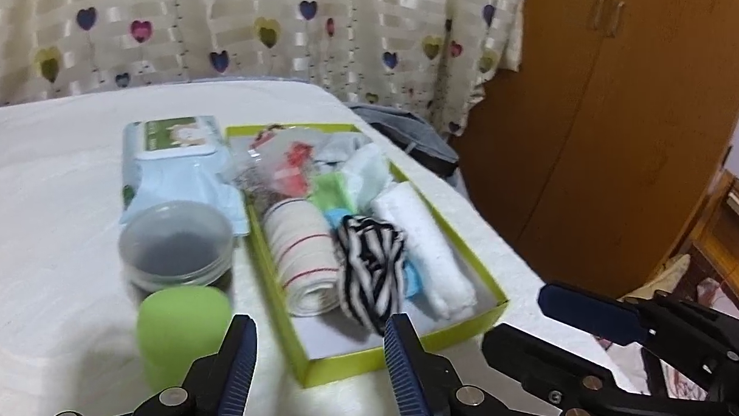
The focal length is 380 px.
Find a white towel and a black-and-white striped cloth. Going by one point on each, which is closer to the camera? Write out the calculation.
White towel: at (448, 292), depth ≈ 24.0 cm
Black-and-white striped cloth: at (371, 246), depth ≈ 21.4 cm
Depths: 21.4 < 24.0
Closer: black-and-white striped cloth
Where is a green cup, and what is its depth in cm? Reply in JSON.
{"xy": [182, 323], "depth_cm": 16.0}
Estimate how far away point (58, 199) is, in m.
0.298
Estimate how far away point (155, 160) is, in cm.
24.7
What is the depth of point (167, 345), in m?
0.151
